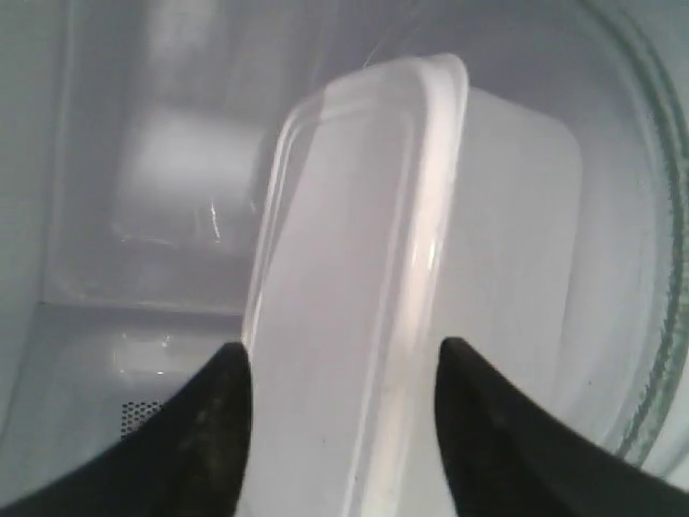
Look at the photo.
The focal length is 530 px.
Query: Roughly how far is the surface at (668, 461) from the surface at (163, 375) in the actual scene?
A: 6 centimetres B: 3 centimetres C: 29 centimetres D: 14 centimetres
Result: C: 29 centimetres
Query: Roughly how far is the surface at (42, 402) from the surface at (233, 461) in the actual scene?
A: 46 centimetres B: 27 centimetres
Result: B: 27 centimetres
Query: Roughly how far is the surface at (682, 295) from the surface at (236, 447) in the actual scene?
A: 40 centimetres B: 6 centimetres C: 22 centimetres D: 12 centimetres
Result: D: 12 centimetres
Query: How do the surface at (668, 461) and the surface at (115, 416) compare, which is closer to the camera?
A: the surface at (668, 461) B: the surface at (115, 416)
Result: A: the surface at (668, 461)
